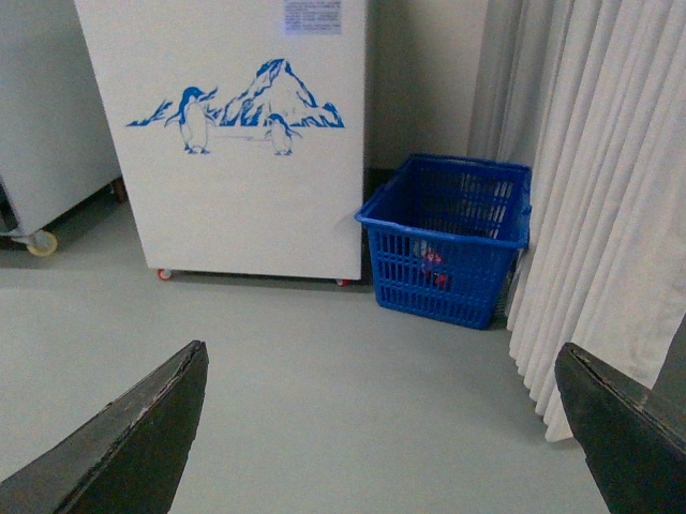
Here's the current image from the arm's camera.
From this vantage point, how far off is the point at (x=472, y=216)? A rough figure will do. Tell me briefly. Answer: 44 inches.
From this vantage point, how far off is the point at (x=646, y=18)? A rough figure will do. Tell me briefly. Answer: 18 inches.
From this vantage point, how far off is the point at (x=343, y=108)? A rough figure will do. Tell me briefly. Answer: 32 inches.
